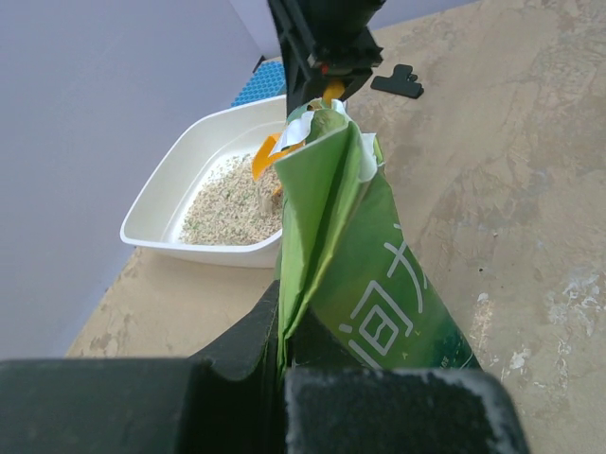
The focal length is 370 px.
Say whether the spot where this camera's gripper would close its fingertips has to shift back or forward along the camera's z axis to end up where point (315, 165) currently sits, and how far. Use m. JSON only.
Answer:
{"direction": "back", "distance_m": 0.058}

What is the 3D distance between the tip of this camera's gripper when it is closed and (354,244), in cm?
4.0

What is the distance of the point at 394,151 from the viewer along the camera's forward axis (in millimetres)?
493

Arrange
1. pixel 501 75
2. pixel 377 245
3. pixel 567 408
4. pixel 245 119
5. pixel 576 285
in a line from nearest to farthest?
pixel 377 245 → pixel 567 408 → pixel 576 285 → pixel 501 75 → pixel 245 119

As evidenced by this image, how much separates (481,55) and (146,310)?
617mm

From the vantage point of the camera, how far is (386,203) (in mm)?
193

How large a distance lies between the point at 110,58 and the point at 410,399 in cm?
79.6

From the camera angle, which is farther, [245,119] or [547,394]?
[245,119]

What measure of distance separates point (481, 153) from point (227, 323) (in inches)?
14.35

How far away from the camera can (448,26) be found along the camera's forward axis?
0.601 metres

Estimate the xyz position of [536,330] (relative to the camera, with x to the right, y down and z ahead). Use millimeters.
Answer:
(183, 81, 294)

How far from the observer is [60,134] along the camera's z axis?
1.989 ft

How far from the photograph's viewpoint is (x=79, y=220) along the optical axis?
2.087 feet

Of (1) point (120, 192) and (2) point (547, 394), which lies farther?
(1) point (120, 192)

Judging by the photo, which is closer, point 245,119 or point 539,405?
point 539,405

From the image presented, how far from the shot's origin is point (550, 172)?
0.367 m

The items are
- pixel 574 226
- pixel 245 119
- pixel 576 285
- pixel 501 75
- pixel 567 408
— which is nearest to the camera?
pixel 567 408

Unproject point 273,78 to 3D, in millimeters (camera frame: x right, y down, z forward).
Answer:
(-74, -313, 761)

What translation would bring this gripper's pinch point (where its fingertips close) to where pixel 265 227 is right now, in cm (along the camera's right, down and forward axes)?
(-5.3, -2.8, 37.3)

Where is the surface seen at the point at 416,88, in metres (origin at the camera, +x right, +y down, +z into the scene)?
(0.156, -0.206, 0.534)

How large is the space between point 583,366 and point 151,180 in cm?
61.5

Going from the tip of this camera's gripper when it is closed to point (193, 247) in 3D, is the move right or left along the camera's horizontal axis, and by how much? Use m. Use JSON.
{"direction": "left", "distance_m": 0.132}

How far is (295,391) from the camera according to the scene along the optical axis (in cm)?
3.3

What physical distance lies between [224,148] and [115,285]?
311 millimetres

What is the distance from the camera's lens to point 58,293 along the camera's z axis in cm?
61.8

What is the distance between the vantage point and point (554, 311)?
296 mm

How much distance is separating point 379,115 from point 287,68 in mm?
236
